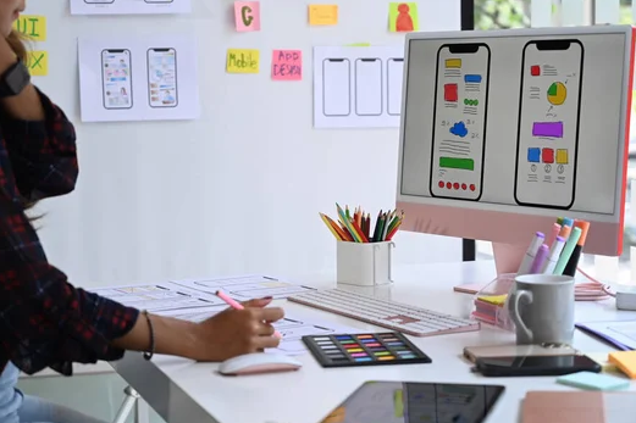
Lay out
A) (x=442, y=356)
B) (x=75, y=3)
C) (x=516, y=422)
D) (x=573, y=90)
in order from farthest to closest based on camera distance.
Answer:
(x=75, y=3), (x=573, y=90), (x=442, y=356), (x=516, y=422)

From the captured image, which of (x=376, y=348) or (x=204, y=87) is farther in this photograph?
(x=204, y=87)

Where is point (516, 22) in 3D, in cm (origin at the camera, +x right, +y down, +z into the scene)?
(85, -81, 427)

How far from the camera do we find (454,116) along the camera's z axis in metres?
1.78

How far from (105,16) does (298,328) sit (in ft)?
5.21

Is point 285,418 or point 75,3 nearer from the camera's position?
point 285,418

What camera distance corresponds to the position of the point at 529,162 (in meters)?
1.68

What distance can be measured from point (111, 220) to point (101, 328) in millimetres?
1682

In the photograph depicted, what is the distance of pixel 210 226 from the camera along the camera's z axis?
2.92 metres

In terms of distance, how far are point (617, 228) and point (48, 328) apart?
884 mm

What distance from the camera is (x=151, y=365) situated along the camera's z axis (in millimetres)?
1303

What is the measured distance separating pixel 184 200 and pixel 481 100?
134cm

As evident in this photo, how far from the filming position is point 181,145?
2.87m

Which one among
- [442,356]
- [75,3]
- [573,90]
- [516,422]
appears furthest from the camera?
[75,3]

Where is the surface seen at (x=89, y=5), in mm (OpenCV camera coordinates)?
(-625, -565, 2751)

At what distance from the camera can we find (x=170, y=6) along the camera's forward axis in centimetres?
281

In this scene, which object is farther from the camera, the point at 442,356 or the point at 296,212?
the point at 296,212

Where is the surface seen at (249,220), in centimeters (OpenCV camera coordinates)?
(-20, 2, 295)

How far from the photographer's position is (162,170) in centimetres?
286

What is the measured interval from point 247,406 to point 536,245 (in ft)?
1.97

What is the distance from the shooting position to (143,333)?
4.10 feet

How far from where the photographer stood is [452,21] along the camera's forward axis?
120 inches

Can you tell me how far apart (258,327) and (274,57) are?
5.60 feet
